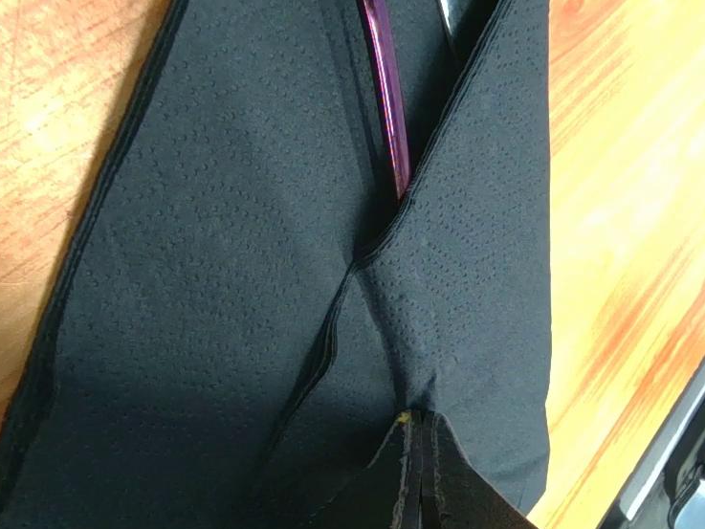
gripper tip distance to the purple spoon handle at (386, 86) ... 3 in
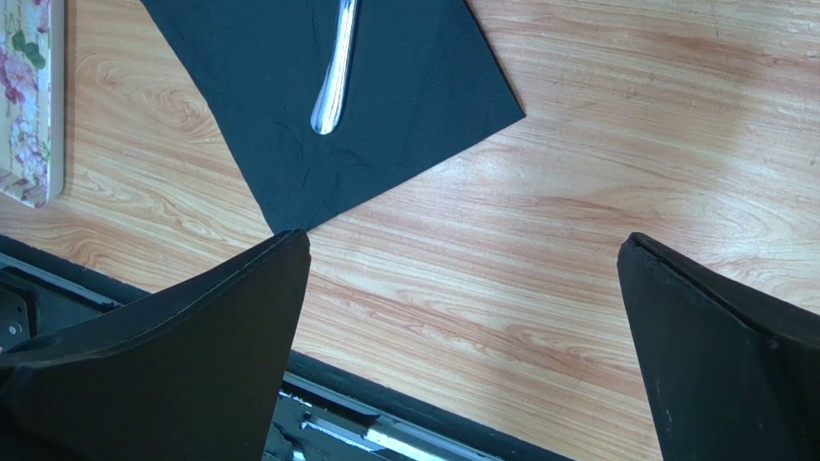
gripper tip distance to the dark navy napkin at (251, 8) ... 11 in
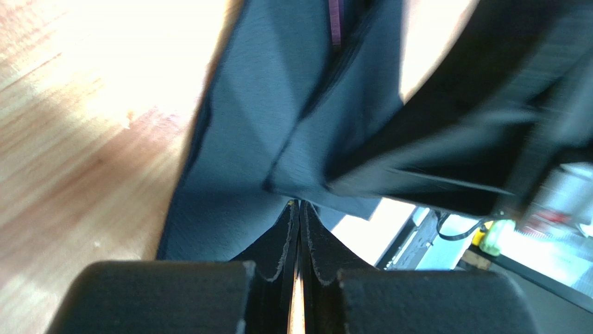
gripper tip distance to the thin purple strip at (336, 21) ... 3 in
